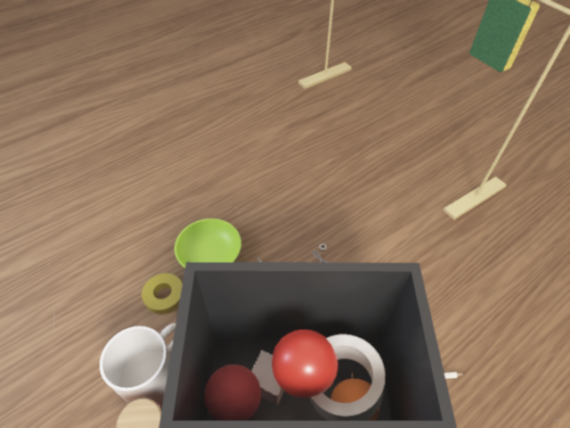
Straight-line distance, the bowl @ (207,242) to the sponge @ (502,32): 628 millimetres.
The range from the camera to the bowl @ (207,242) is 823 millimetres.
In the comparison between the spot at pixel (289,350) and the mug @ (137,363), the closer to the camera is the spot at pixel (289,350).
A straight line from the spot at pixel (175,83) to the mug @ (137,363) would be 756 millimetres long.
